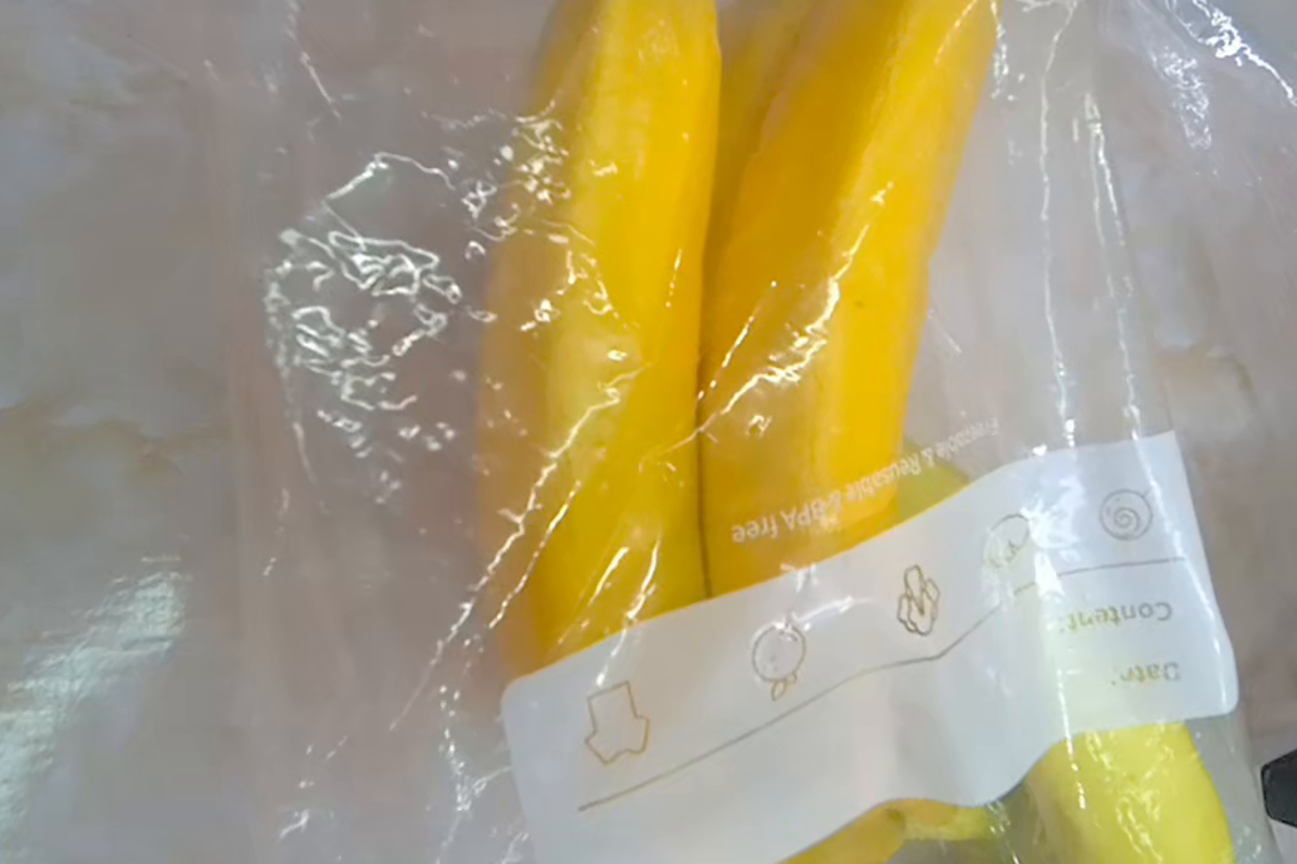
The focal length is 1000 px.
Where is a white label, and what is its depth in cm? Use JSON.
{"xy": [894, 674], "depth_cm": 16.5}
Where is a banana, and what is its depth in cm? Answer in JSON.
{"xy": [606, 197], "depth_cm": 16.6}
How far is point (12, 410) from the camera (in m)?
0.205
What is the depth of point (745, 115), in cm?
19.6
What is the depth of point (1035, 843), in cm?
18.8
